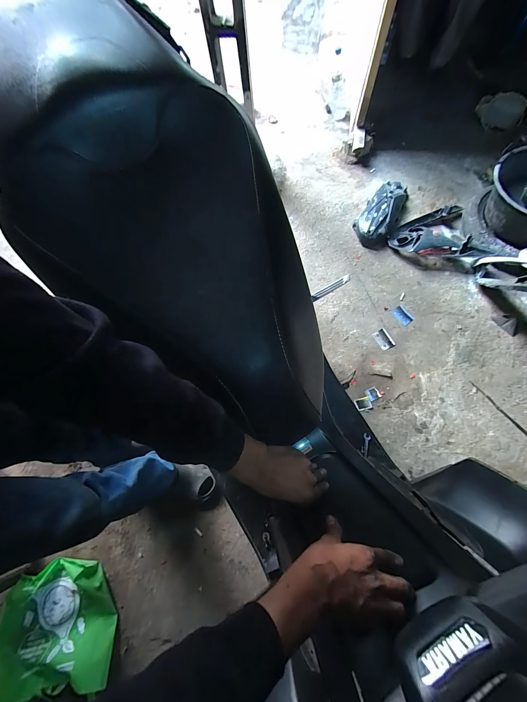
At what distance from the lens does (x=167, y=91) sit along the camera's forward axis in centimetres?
35.8

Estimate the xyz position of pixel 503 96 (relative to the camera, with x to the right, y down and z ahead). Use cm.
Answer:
(127.2, -134.9, 142.4)

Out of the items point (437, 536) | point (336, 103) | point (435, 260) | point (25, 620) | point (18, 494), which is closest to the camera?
point (437, 536)

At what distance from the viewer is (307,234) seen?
1.346 meters

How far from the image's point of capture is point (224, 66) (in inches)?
40.03

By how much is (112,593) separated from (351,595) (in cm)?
102.0

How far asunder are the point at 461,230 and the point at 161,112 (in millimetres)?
1488

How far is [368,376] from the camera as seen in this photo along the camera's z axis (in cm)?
111.3

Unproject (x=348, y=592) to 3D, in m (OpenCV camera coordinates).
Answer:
(0.097, 0.273, 0.303)

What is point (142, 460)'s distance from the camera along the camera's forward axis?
2.718 feet

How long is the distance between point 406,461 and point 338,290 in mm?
752

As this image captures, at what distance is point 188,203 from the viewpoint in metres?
0.422

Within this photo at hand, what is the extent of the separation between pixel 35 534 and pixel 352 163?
193.2 cm

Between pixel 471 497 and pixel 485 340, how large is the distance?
934 millimetres

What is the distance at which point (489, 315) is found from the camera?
115.4 cm

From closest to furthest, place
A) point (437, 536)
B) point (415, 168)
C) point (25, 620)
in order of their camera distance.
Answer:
point (437, 536)
point (25, 620)
point (415, 168)

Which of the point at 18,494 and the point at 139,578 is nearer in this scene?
the point at 18,494

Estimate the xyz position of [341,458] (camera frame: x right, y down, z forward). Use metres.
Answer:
(0.137, 0.190, 0.473)

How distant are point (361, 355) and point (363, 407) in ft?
0.711

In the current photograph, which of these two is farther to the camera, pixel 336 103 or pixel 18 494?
pixel 336 103

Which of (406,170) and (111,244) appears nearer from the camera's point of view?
(111,244)

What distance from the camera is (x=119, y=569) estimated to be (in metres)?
0.934

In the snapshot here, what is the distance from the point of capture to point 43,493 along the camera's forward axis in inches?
21.21
